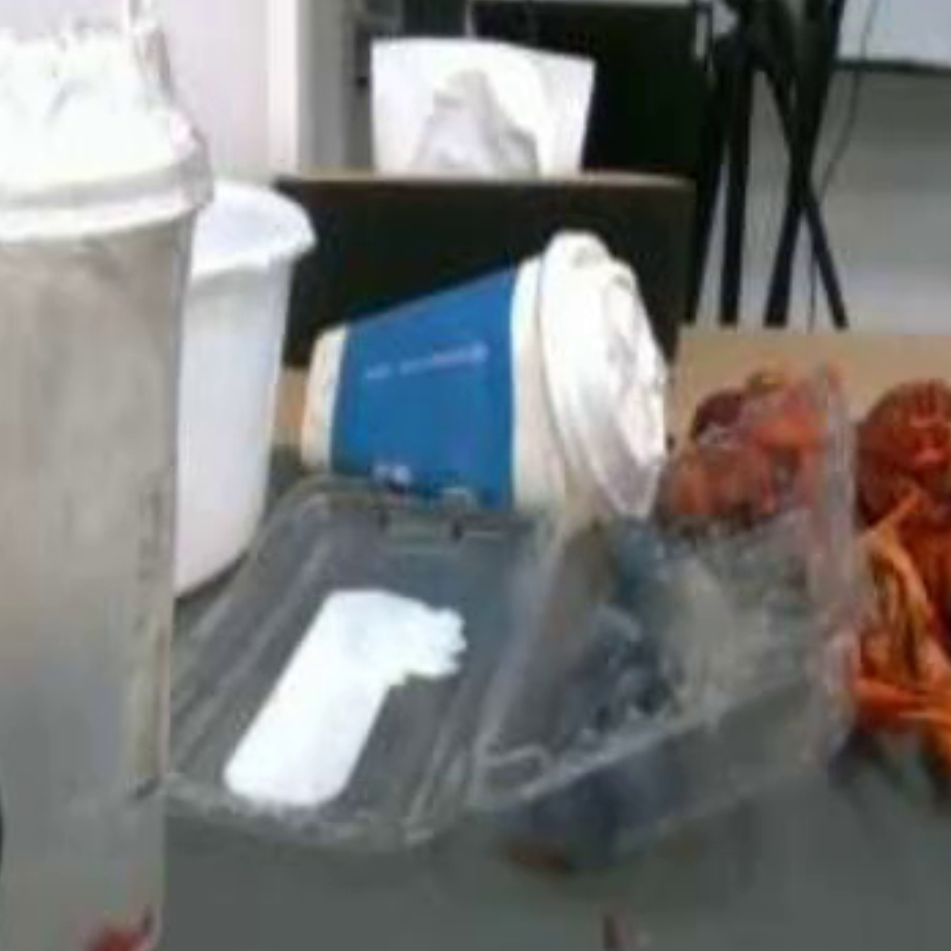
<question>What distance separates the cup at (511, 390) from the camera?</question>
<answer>502 mm</answer>
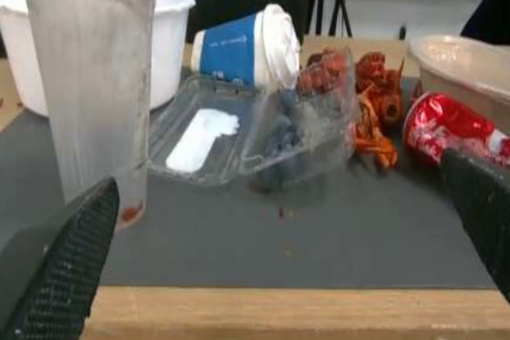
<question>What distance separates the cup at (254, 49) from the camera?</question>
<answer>489 mm</answer>
